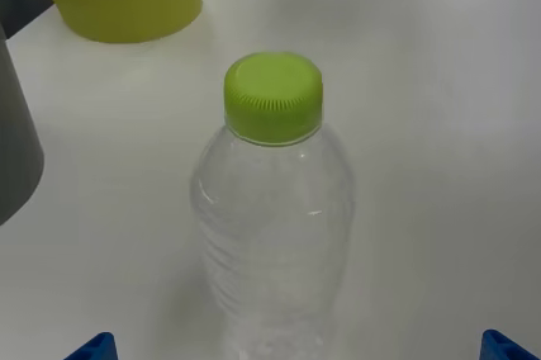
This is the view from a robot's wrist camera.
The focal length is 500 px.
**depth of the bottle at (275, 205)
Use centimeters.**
16.9 cm

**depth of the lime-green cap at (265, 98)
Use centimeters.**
14.6 cm

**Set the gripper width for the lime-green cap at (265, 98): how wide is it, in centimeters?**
3.0 cm

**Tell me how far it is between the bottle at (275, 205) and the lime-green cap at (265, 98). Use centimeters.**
3.9 cm

